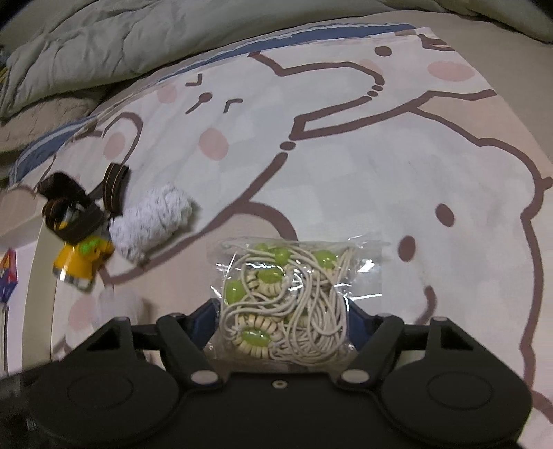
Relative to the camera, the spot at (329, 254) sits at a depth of 138 millimetres.
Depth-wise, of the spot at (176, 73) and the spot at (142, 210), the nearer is the spot at (142, 210).
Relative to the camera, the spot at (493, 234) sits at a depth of 150 millimetres.
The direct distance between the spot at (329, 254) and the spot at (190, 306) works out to 114 millimetres.
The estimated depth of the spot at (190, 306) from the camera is 183 millimetres.
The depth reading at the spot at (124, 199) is 249 millimetres.
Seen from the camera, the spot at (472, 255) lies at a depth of 150 millimetres.
